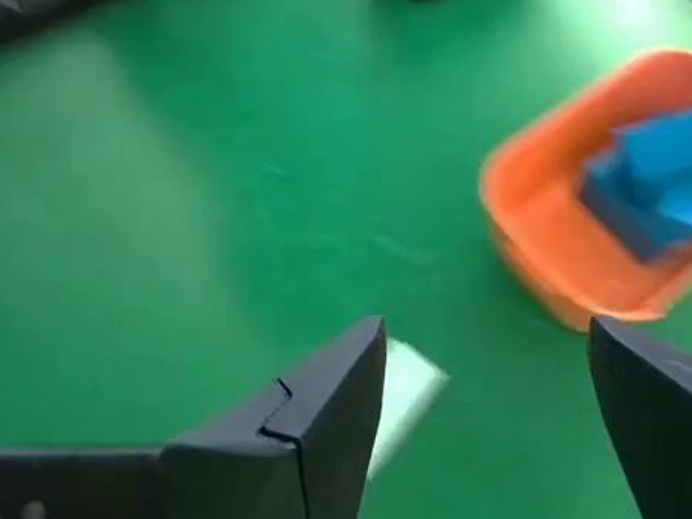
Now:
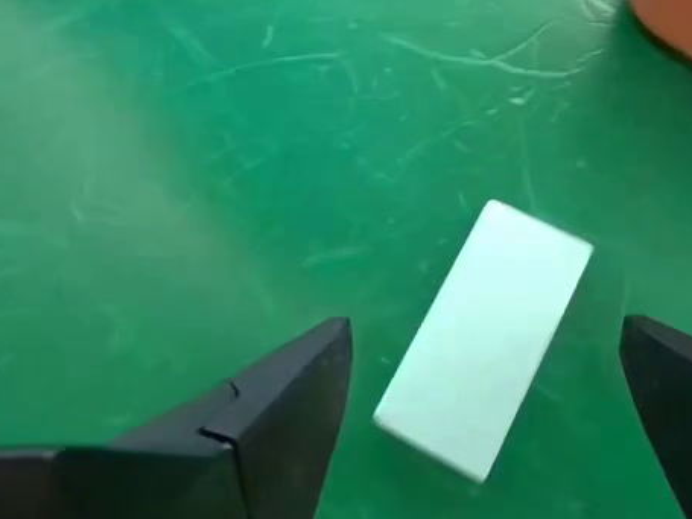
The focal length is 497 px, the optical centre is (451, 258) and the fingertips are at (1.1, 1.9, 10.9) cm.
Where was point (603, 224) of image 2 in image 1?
[456, 365]
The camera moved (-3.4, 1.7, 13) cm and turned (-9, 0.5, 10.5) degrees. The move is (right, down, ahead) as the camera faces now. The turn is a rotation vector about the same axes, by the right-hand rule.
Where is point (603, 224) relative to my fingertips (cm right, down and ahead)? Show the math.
In image 1: (456, 365)
Lens distortion: small
Corrected for the turn = (456, 365) rotated by (9, -0.5, -10.5) degrees = (464, 284)
Parallax in x = 464 - 603 = -139 px
Pixels from centre = 464 - 451 = 13 px
Depth = (focal length * move right - pixels from centre * move ahead) / parallax = (497 * (-3.4) - 13 * 13) / (-139) = (-1689.8 - 169) / (-139) = -1858.8 / (-139) = 13.4 cm
Right of the camera = (x - centre x) * depth / focal length = (603 - 451) * 13.4 / 497 = 4.1 cm
Down from the camera = (y - centre y) * depth / focal length = (224 - 258) * 13.4 / 497 = -0.9 cm
From the fingertips = (right, down, depth) - fingertips = (4.1, -0.9, 13.4) - (1.1, 1.9, 10.9) = (3.0, -2.8, 2.5) cm
Between the fingers? no
